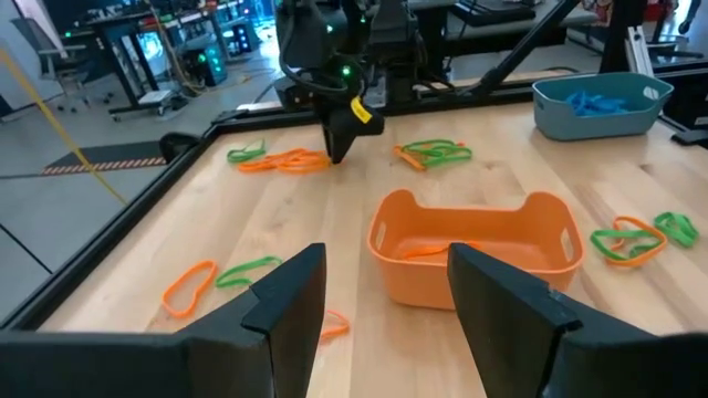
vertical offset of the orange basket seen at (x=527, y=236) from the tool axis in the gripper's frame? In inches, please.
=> down: 3.3
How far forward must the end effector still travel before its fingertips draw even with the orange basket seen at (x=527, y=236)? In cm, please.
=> 19.8
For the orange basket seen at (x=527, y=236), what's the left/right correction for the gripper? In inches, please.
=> right: 5.6
